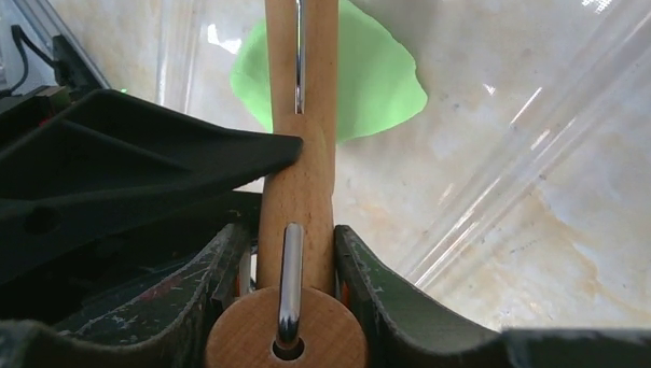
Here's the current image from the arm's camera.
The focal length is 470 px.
**Question:** Is distance camera to the spot at (529, 116) smaller than 9.1 cm? Answer yes or no.
**Answer:** no

**Question:** Estimate depth: the spot at (8, 248). I need it in centimetres.
**Answer:** 11.4 cm

**Question:** how far away is the spot at (546, 235) from the spot at (498, 265)
I need it in centimetres.
**Answer:** 3.2 cm

**Question:** What's the camera's distance to the spot at (629, 36), in centimetres?
**Answer:** 15.6 cm

**Question:** How far does the camera sit from the spot at (28, 165), in centimetres?
**Answer:** 13.2 cm

**Question:** I'm trying to tell which is farther from the camera, the spot at (546, 235) or the spot at (285, 151).
**Answer:** the spot at (546, 235)

